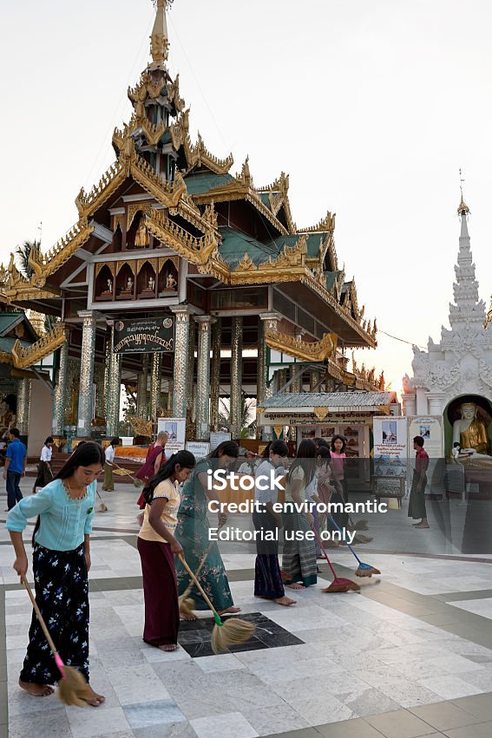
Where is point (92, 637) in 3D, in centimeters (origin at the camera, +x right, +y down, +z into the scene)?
(-119, 208, 469)

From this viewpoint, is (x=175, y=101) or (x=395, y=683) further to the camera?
(x=175, y=101)

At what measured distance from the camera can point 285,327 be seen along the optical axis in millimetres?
23951

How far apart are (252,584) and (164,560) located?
2.44 m

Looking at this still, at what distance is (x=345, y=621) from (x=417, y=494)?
4.99 metres

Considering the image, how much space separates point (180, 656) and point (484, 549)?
601 centimetres

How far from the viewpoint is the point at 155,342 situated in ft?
71.2

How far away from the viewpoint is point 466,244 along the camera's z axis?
1679 cm

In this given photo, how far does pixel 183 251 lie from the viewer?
2047 cm

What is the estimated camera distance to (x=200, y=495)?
5.20 metres

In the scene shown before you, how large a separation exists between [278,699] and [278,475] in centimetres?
270

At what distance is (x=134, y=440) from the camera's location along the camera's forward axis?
2226cm

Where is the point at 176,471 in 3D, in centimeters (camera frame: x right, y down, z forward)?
(-53, 78, 457)

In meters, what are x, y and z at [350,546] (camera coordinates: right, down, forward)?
(1.31, 2.23, 7.51)

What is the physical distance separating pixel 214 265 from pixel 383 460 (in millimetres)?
11525

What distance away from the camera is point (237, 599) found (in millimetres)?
5936

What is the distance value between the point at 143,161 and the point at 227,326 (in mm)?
8746

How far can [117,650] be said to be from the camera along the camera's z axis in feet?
14.4

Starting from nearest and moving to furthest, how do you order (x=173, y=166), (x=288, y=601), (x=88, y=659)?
(x=88, y=659)
(x=288, y=601)
(x=173, y=166)

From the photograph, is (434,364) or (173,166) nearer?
(434,364)

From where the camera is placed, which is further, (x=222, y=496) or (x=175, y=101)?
(x=175, y=101)

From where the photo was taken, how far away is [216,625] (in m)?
4.65

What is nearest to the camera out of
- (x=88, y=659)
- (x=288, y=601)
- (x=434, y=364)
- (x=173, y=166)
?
(x=88, y=659)
